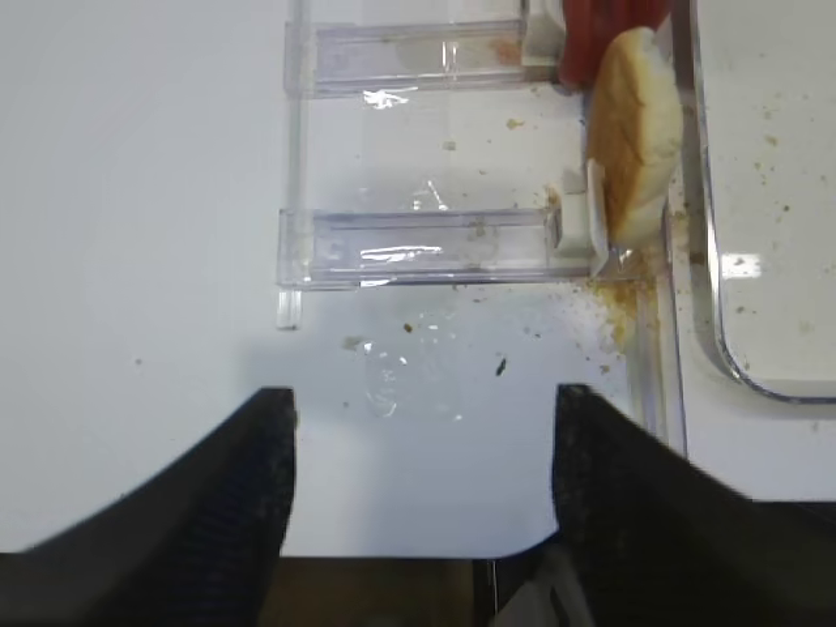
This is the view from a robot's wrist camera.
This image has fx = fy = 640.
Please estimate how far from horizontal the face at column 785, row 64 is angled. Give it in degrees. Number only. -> 1
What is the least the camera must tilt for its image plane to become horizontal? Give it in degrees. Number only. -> 9
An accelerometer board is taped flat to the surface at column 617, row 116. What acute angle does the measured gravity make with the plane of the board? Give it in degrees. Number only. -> 6
